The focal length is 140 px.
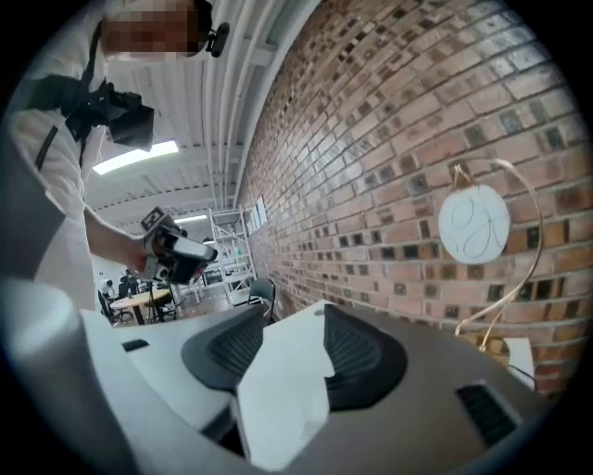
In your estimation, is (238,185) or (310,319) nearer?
(310,319)

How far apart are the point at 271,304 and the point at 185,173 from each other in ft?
10.43

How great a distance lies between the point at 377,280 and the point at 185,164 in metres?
2.80

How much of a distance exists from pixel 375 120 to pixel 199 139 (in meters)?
2.57

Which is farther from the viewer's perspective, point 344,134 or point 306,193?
point 306,193

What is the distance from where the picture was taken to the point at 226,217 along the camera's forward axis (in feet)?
10.28

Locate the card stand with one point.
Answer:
(475, 226)

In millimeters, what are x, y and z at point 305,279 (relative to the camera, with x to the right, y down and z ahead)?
(62, 297, 948)

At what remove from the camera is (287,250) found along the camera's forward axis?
1.11 metres

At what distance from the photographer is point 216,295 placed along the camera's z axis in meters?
3.49

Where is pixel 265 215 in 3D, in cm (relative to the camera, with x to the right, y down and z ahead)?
(-32.5, -22.5, 144.0)

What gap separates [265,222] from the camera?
4.856 feet

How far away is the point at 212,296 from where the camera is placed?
344.4 centimetres

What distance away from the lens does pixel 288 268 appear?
3.845 ft

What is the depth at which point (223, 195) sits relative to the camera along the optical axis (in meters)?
3.29

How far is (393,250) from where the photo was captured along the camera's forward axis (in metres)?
0.40

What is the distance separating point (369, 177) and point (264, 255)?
158.1 centimetres

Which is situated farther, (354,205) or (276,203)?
(276,203)
